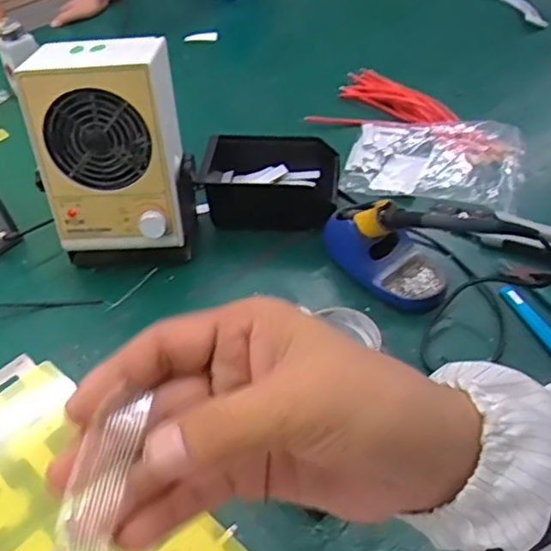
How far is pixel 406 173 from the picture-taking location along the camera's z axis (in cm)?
81.8

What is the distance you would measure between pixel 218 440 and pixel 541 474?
0.420 ft

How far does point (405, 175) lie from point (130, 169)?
352 mm

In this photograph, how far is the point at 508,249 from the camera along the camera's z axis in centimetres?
74.3

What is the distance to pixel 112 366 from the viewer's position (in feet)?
0.755

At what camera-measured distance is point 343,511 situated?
0.257m

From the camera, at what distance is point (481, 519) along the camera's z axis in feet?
0.858

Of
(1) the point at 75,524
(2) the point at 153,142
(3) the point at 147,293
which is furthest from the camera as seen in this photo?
(3) the point at 147,293

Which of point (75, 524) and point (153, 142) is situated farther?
point (153, 142)

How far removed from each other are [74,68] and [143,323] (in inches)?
10.77

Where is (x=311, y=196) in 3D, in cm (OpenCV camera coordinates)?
(4.4, -9.5, 76.8)

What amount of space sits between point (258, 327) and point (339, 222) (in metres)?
0.472

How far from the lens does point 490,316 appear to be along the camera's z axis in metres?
0.687

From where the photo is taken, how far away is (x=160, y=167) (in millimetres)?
663

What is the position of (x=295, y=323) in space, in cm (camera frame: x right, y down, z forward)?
(0.8, 1.9, 24.4)

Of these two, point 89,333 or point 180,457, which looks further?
point 89,333

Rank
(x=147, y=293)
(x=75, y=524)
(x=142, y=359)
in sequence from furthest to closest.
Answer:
(x=147, y=293), (x=142, y=359), (x=75, y=524)

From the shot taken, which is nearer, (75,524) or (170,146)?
(75,524)

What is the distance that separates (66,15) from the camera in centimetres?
116.7

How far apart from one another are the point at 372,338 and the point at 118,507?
1.482 ft

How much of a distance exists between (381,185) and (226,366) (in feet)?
1.993

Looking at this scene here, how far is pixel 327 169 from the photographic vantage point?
80.5 centimetres

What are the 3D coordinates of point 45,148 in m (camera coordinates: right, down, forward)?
(-0.239, -0.132, 0.650)
